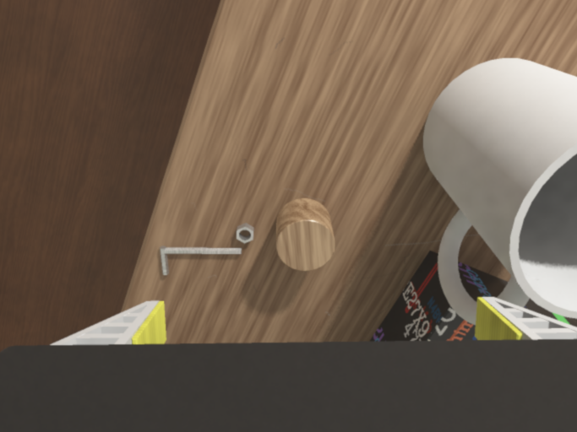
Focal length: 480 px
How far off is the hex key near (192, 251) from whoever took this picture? Around 11.2 in.
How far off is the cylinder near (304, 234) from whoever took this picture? Around 10.0 in.
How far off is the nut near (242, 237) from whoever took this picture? Around 11.1 in.
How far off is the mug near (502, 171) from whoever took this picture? Around 6.8 in.
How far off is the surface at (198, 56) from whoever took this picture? Around 35.3 in.
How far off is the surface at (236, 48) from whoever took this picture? Around 9.3 in.
